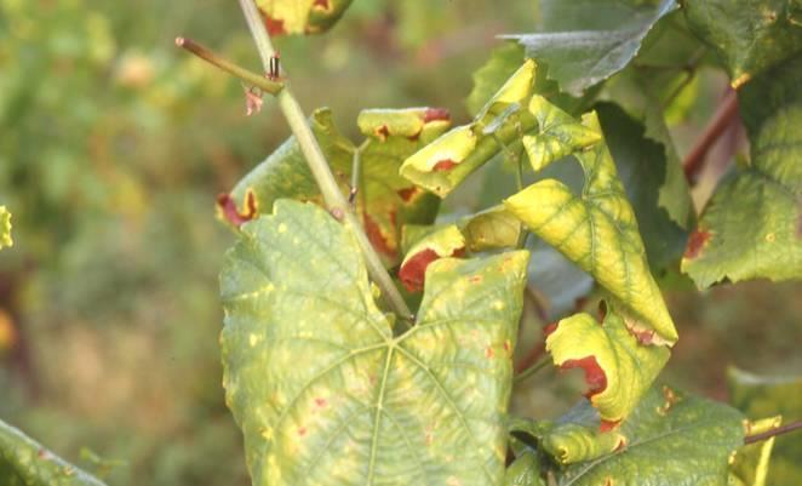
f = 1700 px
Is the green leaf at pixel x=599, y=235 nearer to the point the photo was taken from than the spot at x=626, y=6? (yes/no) yes
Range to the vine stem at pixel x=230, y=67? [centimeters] 64.5 centimeters
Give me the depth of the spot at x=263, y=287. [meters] 0.603 meters
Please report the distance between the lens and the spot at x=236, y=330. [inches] 23.7 inches
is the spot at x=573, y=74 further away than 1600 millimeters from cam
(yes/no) no
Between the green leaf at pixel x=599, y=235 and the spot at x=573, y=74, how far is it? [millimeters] 103 millimeters
